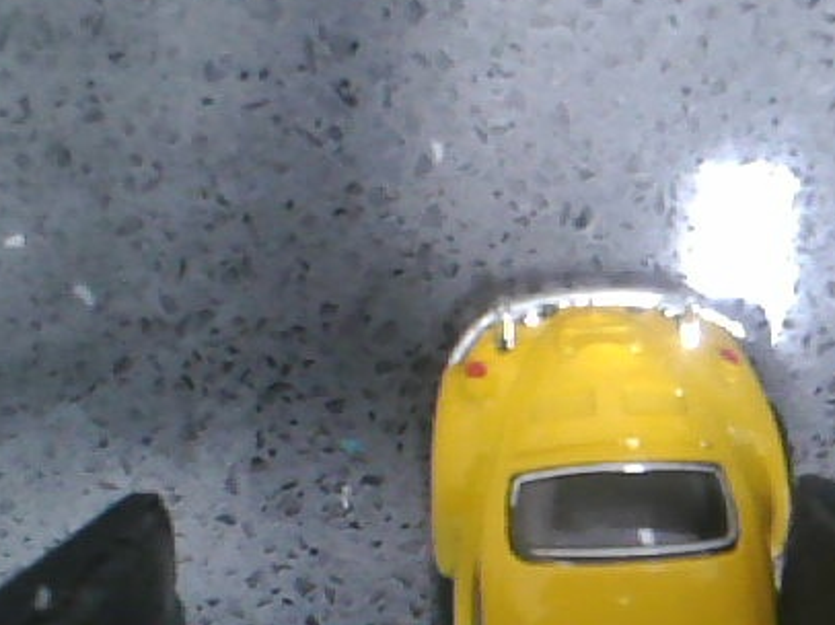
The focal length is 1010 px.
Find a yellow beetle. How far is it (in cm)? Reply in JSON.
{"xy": [609, 492], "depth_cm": 11.2}
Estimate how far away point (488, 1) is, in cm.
13.1
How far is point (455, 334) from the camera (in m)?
0.139
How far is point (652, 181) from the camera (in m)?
0.135
